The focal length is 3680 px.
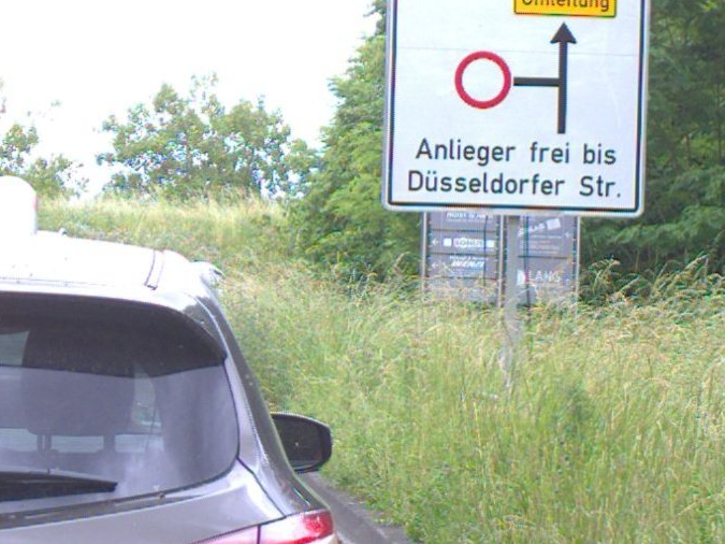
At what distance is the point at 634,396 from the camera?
1618 centimetres

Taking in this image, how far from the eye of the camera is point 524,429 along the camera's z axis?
15.9 metres

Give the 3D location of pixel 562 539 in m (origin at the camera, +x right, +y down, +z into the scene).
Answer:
(0.75, 1.00, 14.02)

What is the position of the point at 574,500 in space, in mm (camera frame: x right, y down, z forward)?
(797, 855, 13962)

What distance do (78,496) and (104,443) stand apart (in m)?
0.10

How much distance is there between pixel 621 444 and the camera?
15390mm

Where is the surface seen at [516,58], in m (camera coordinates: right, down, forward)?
(0.93, -1.29, 22.53)

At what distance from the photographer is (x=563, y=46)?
22.5 m

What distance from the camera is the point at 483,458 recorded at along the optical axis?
56.5ft

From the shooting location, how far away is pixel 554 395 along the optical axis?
54.0 feet

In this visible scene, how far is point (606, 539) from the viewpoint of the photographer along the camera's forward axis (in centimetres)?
1330

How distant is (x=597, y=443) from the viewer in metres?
15.4

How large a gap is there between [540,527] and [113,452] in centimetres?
860

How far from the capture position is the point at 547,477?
47.6 feet
